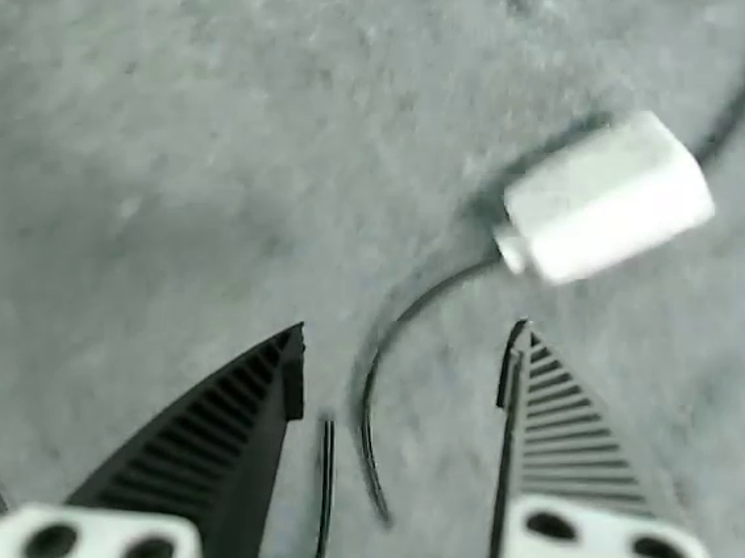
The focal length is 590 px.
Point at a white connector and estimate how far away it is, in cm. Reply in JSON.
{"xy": [606, 199], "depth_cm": 18.3}
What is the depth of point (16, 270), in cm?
24.2
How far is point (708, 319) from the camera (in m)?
0.185
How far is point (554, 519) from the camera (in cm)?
7.6
